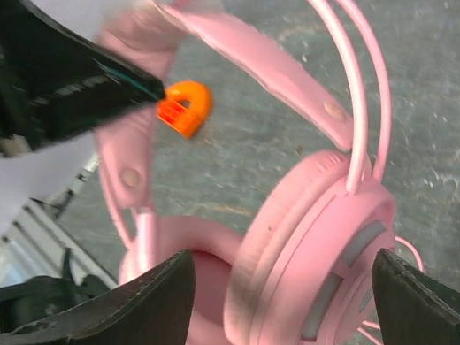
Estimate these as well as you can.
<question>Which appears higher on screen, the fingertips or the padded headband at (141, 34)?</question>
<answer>the padded headband at (141, 34)</answer>
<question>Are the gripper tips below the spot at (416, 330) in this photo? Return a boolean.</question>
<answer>false</answer>
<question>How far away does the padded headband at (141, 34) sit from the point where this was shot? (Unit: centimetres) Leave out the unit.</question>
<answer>20.5</answer>
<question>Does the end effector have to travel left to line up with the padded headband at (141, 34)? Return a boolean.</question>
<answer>true</answer>
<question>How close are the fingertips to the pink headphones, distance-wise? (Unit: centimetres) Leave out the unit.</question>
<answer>1.9</answer>
